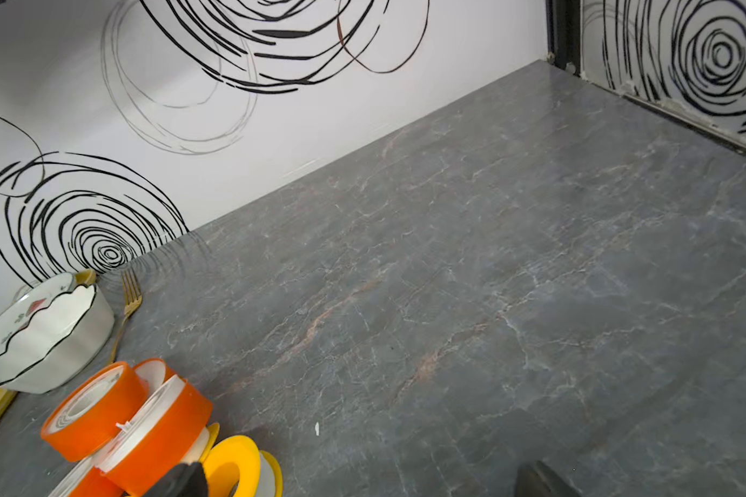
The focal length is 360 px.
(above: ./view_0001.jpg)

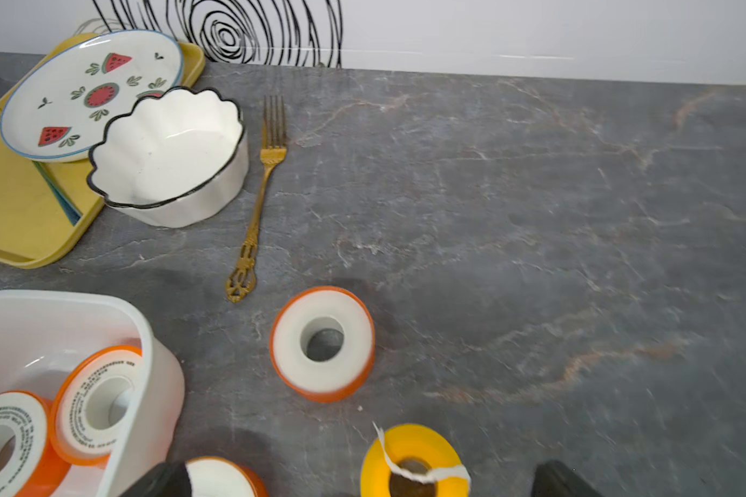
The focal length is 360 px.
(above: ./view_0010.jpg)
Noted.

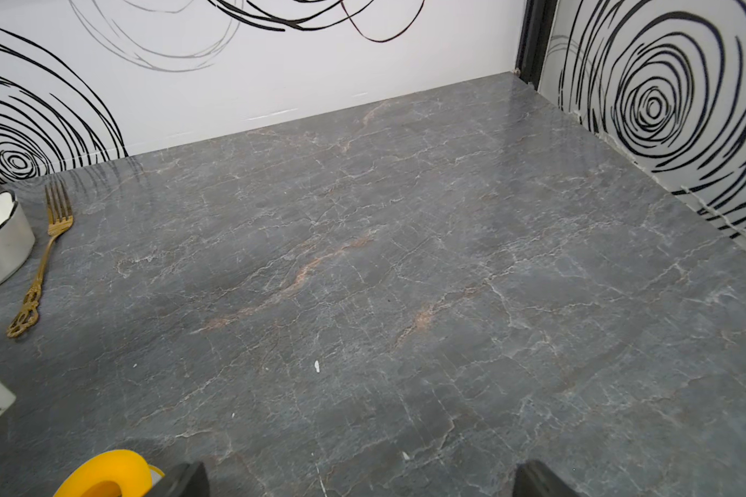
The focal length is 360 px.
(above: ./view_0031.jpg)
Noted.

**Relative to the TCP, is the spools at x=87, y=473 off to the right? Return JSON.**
{"estimate": false}

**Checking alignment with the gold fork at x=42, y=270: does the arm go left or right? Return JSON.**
{"estimate": "left"}

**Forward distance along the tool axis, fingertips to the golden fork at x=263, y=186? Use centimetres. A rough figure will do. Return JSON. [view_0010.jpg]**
{"estimate_cm": 27}

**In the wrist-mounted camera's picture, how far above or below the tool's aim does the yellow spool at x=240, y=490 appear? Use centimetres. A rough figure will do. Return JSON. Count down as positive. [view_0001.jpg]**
{"down_cm": 11}

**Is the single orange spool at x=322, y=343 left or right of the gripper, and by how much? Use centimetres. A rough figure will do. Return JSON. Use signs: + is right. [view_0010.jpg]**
{"right_cm": -3}

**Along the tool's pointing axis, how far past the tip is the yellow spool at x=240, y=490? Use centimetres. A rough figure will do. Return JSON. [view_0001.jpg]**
{"estimate_cm": 8}

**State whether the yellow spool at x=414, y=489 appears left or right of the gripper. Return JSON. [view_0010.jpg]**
{"estimate": "right"}

